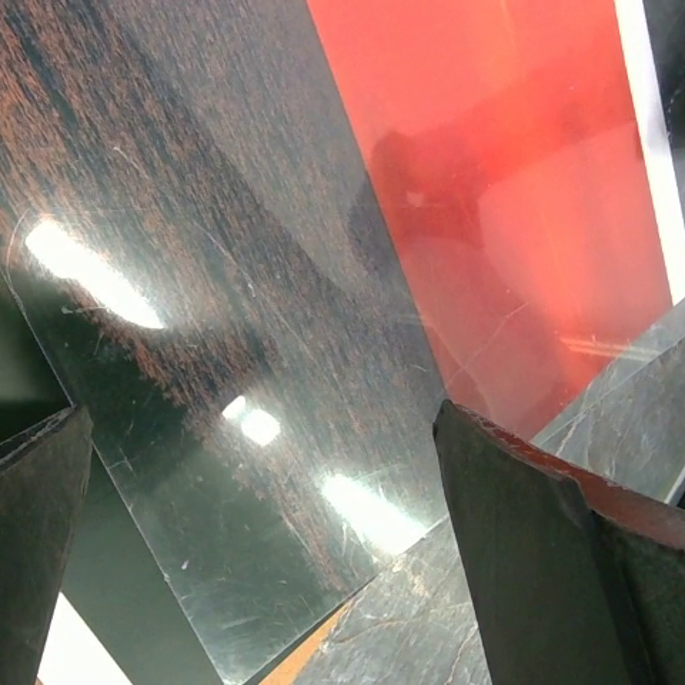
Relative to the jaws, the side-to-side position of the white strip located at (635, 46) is 147 mm right.
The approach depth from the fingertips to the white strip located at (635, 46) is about 163 mm.
